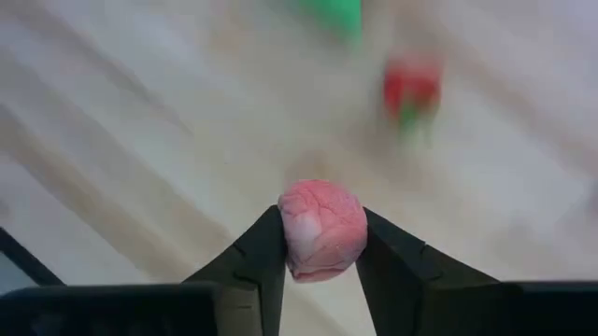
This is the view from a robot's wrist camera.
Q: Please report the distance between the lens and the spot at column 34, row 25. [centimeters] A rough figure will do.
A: 22 cm.
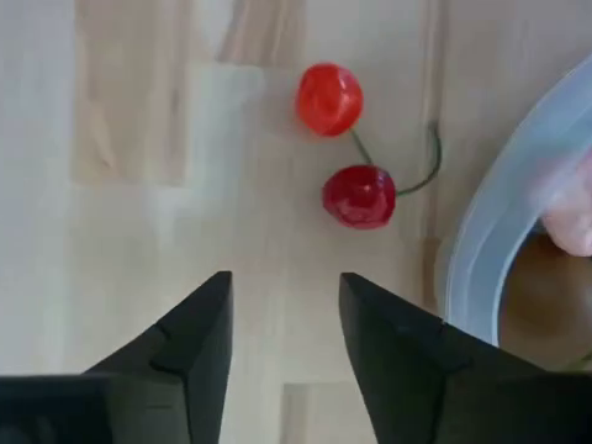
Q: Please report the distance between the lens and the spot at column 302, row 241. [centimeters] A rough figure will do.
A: 16 cm.
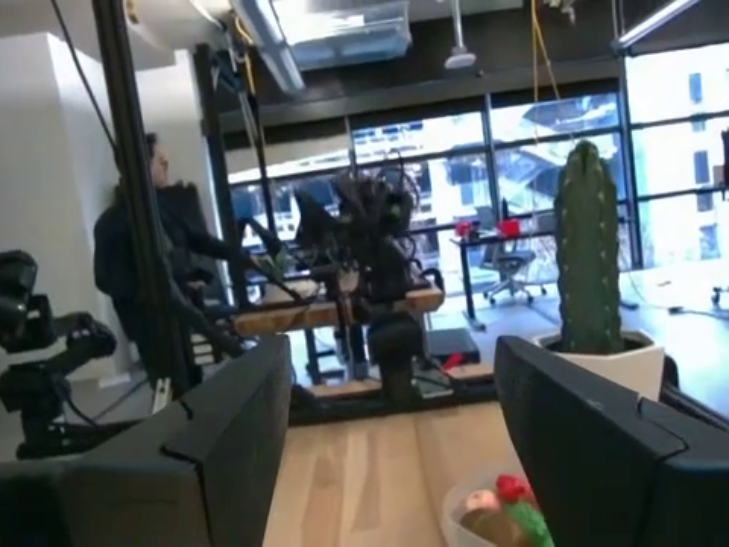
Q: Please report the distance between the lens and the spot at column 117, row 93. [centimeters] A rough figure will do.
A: 73 cm.
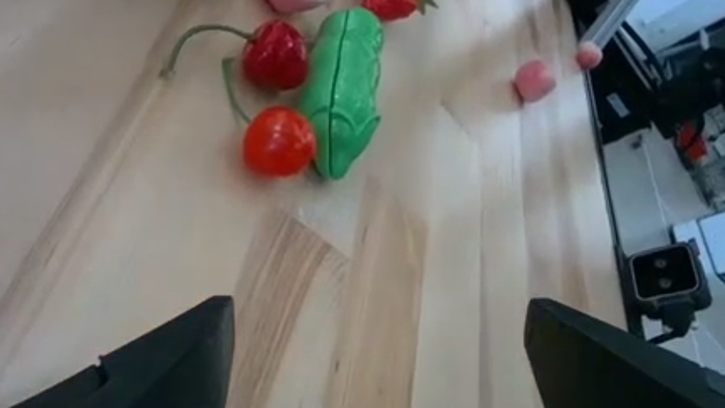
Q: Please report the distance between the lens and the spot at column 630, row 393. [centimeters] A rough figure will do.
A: 8 cm.
